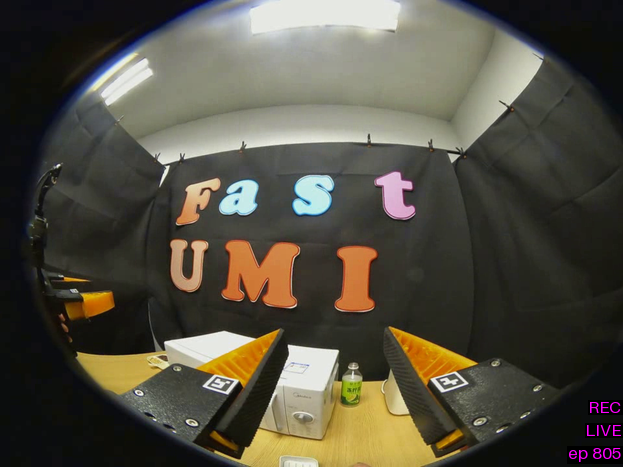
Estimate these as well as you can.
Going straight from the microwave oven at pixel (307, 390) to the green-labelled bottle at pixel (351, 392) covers 272 mm.
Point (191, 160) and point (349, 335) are 1451 mm apart.
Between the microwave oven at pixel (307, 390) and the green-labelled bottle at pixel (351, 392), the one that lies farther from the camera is the green-labelled bottle.
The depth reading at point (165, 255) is 891 mm.
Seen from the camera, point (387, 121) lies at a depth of 1677 mm.
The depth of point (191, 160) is 1133 mm.
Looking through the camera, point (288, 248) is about 827 mm away.
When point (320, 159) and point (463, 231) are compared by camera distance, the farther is point (320, 159).
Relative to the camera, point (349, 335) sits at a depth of 679 mm.
